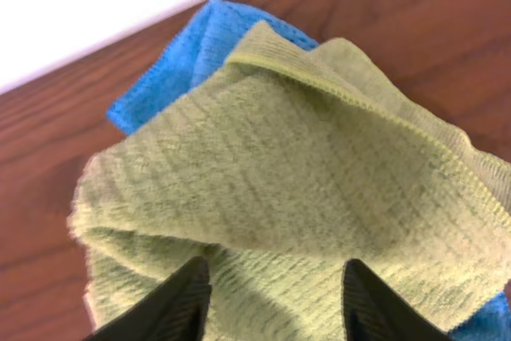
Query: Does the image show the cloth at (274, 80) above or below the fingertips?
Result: above
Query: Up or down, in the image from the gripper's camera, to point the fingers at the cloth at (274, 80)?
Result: up
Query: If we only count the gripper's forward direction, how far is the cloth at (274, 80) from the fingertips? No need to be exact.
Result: 74 millimeters
